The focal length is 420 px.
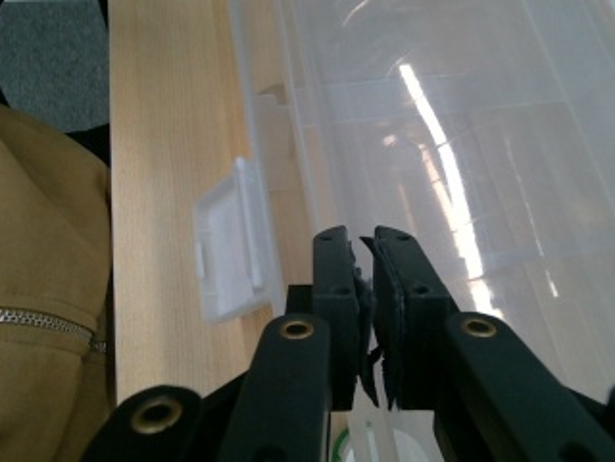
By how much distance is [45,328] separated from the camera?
0.695 ft

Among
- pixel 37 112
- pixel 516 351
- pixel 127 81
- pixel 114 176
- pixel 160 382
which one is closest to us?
pixel 516 351

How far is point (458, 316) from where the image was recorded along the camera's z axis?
2.83 inches

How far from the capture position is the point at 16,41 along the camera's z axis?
42.40 inches

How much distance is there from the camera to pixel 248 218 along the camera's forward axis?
0.182 m

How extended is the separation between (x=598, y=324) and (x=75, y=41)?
1.270 metres

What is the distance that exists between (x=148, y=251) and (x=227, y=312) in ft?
0.346

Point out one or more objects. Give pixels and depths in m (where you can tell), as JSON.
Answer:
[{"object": "lid", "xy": [498, 193]}, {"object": "white latch", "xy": [231, 239], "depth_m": 0.206}]

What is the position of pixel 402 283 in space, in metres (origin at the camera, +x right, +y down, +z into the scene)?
(0.019, 0.010, 0.081)

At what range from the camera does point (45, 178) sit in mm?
269

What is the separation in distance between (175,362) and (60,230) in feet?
0.328

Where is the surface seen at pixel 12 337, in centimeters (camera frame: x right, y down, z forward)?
(-13.7, 5.0, 19.9)

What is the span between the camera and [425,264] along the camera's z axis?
88 millimetres

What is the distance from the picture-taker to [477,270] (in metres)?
0.264

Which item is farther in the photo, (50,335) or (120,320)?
(120,320)

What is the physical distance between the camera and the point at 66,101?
1020 mm

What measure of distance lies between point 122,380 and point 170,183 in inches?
5.11

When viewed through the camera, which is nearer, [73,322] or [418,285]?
[418,285]
